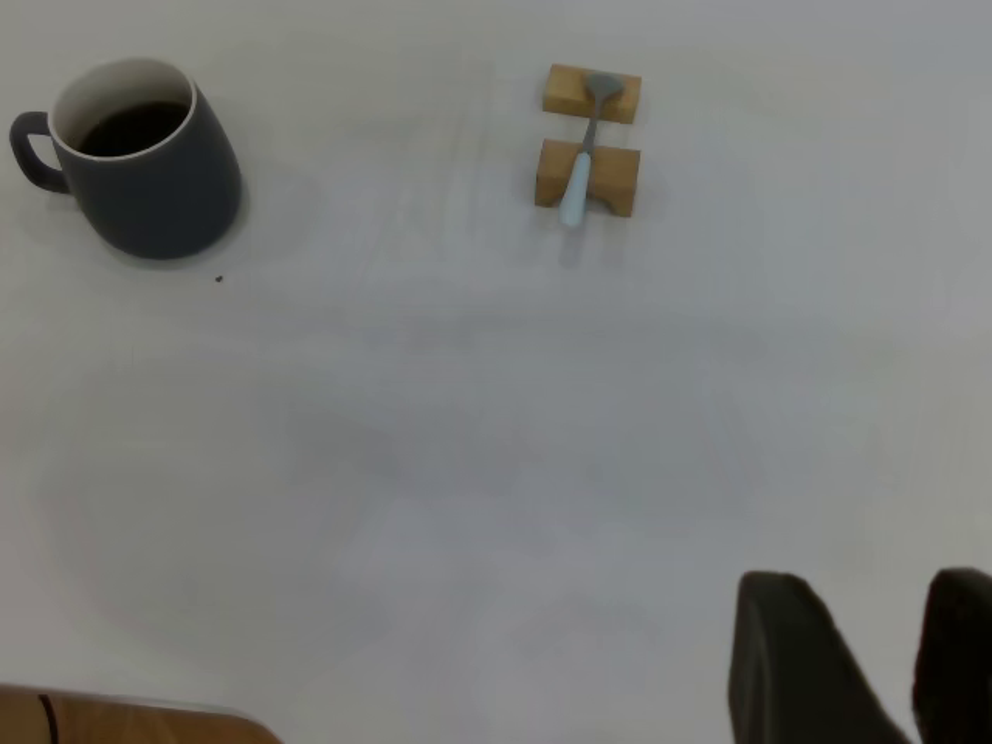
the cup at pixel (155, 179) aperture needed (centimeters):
9.0
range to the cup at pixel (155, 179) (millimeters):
513
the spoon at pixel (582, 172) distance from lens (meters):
0.564
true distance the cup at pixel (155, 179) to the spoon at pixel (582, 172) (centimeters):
24.1
